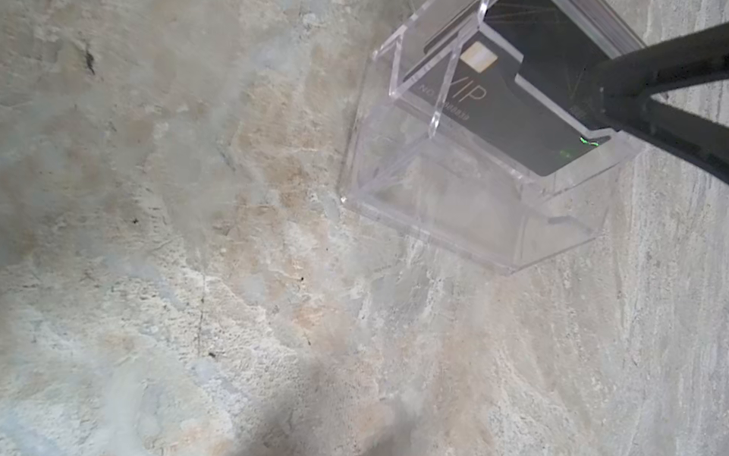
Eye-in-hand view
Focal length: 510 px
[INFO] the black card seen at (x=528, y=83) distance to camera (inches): 6.9
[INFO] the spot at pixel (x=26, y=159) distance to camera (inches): 5.4
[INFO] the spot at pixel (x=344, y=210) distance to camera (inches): 7.5
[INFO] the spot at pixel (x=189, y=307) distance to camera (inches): 6.3
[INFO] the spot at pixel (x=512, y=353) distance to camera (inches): 9.7
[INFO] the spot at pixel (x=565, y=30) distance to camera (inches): 6.3
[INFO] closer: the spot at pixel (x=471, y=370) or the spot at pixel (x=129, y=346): spot at pixel (x=129, y=346)
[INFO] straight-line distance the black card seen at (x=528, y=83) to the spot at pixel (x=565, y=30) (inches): 0.8
